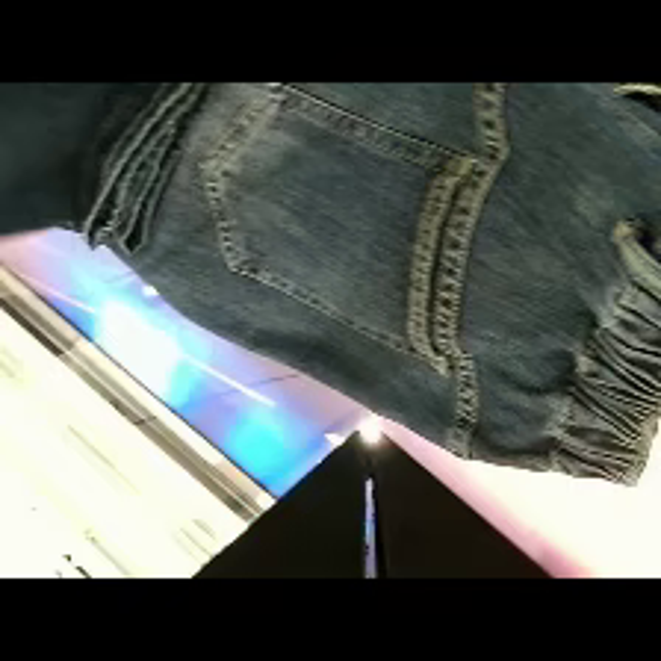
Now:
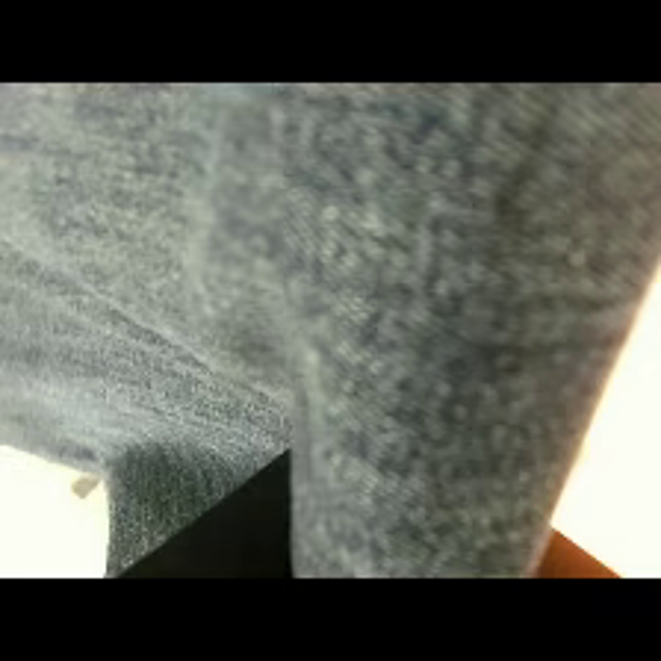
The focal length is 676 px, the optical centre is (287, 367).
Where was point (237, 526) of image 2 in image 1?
on the gripper
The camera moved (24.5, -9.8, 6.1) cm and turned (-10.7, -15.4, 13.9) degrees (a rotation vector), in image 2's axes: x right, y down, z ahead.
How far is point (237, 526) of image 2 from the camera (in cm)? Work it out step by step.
Match in image 1: it moves with the camera, so can't triangulate
Depth: about 11.4 cm
